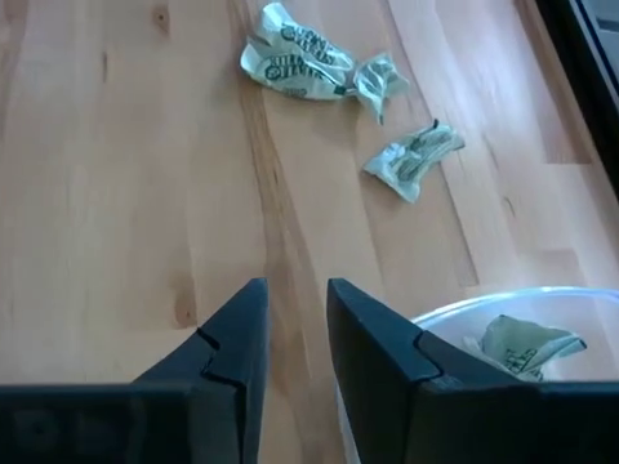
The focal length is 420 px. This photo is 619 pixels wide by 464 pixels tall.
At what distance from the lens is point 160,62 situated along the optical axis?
196 mm

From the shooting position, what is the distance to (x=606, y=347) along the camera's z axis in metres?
0.241

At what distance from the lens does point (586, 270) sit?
25.4cm

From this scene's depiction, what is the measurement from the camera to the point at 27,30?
17.6cm

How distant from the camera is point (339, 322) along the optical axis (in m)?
0.096

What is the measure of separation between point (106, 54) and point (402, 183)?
15.7 cm

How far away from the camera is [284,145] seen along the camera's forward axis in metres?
0.207

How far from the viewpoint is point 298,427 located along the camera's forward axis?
0.167 meters

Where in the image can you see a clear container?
(618, 338)

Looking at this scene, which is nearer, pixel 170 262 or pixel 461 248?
pixel 170 262

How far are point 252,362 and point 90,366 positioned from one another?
0.363ft

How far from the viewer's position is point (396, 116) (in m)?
0.240

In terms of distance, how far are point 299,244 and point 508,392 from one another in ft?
0.491

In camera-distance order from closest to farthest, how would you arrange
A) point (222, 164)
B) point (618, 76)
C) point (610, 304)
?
point (222, 164) < point (610, 304) < point (618, 76)

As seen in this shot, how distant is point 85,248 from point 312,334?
0.100 m

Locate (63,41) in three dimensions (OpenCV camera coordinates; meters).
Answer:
(-0.113, -0.088, 0.181)

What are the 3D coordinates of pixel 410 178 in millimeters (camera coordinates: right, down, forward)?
(51, -28, 223)
